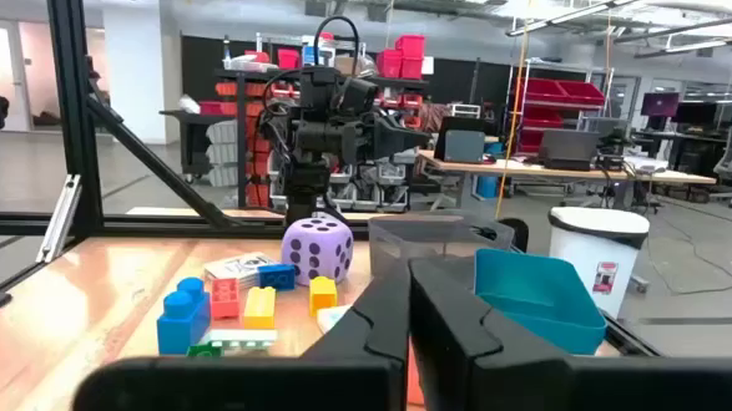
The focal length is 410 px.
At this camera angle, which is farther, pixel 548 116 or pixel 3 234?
pixel 548 116

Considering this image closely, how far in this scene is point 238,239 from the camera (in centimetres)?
72.4

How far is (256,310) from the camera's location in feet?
1.49

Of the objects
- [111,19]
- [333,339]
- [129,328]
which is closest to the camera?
[333,339]

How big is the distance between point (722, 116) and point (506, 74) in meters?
2.72

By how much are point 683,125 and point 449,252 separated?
226.35 inches

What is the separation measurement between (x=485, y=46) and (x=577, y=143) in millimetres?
2853

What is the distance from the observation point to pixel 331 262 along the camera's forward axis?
54.8cm

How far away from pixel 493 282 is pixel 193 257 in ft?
1.49

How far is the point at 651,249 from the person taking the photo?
333.3 cm

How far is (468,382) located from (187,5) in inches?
218.70

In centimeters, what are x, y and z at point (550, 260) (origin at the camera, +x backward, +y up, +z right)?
(-54.3, -7.5, 24.8)

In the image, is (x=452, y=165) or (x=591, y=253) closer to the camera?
(x=591, y=253)

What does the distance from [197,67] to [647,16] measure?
5159 millimetres

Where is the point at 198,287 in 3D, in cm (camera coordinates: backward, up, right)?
(-42.9, -8.7, -17.8)

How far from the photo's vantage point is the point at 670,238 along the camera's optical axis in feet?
12.02

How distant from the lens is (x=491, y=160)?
2.48 meters

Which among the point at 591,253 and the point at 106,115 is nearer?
the point at 106,115

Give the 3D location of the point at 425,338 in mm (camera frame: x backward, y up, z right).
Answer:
(-84, -28, 12)

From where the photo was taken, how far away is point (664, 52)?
479.7cm

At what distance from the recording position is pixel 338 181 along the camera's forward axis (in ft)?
7.70

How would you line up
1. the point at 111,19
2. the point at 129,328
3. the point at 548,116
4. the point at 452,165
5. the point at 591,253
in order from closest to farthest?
1. the point at 129,328
2. the point at 591,253
3. the point at 452,165
4. the point at 548,116
5. the point at 111,19

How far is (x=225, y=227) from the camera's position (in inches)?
28.32
